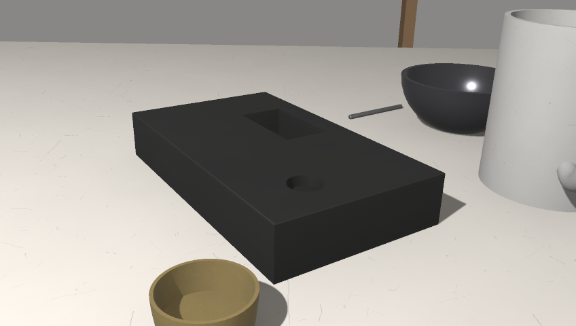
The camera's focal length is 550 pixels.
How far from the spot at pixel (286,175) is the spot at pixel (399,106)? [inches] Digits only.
8.8

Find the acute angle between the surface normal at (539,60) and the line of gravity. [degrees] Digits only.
90

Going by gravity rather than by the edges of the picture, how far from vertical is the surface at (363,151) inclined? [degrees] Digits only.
90

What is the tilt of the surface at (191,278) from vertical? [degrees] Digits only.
6

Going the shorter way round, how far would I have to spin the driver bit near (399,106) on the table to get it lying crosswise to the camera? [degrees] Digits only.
34

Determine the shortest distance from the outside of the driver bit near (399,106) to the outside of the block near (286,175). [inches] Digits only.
2.7

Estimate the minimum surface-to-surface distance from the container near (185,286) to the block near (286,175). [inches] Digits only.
0.7

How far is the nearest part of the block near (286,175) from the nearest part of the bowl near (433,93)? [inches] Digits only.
3.4

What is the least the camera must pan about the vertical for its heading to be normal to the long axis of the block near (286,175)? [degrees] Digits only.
57

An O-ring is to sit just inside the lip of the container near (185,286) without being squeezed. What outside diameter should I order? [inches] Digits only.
1.4

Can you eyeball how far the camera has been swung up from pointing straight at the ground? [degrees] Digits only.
67

